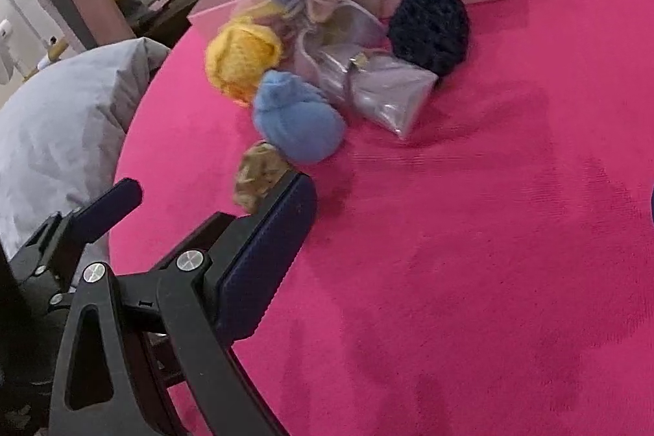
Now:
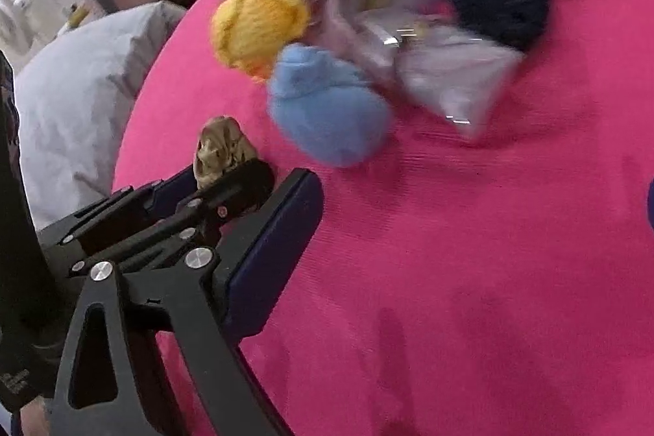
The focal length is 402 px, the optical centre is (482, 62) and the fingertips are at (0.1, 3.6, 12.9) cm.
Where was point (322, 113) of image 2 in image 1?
[294, 121]
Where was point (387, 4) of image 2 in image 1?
[342, 41]
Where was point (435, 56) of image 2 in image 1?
[375, 77]
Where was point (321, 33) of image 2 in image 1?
[292, 63]
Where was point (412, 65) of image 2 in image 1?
[359, 85]
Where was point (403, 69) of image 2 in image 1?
[353, 89]
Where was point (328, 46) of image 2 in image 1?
[297, 72]
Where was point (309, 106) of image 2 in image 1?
[284, 115]
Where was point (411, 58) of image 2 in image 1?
[358, 80]
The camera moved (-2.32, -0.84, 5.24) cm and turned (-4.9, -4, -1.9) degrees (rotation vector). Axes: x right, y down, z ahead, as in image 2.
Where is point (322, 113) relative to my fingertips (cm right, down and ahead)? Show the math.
Same point in image 1: (294, 121)
Lens distortion: too large to triangulate
Estimated depth ≈ 13.8 cm
Right of the camera ≈ -5.9 cm
Down from the camera ≈ 1.9 cm
Offset = (right, down, depth) − fingertips = (-5.9, 1.9, 13.8) − (0.1, 3.6, 12.9) = (-6.0, -1.7, 0.9) cm
Between the fingers? no
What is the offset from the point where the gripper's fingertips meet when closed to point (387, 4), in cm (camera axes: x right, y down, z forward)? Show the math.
Same point in image 1: (342, 41)
Lens distortion: too large to triangulate
Estimated depth ≈ 19.8 cm
Right of the camera = (x − centre x) × depth ÷ focal length = (387 − 482) × 19.8 ÷ 402 = -4.7 cm
Down from the camera = (y − centre y) × depth ÷ focal length = (4 − 62) × 19.8 ÷ 402 = -2.9 cm
Offset = (right, down, depth) − fingertips = (-4.7, -2.9, 19.8) − (0.1, 3.6, 12.9) = (-4.8, -6.5, 6.9) cm
Between the fingers? no
